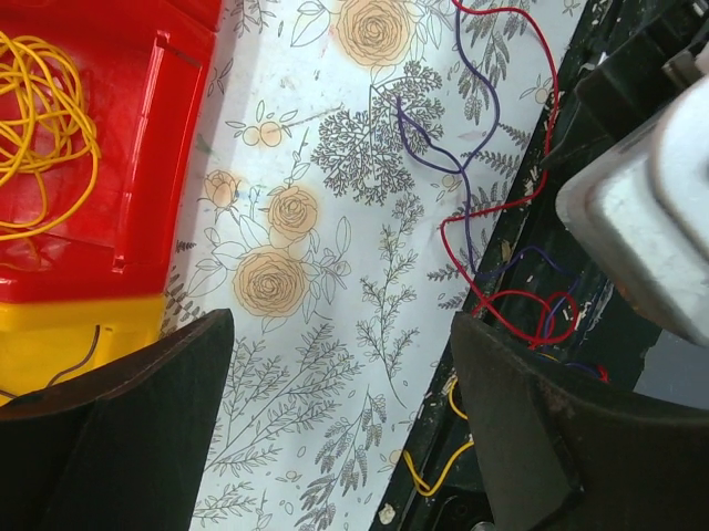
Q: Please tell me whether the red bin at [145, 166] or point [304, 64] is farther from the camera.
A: point [304, 64]
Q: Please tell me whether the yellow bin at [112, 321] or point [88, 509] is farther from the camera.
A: yellow bin at [112, 321]
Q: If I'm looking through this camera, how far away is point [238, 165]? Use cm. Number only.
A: 22.7
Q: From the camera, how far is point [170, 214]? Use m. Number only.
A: 0.194
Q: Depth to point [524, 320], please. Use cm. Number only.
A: 27.8
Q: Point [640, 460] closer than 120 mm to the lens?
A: Yes.
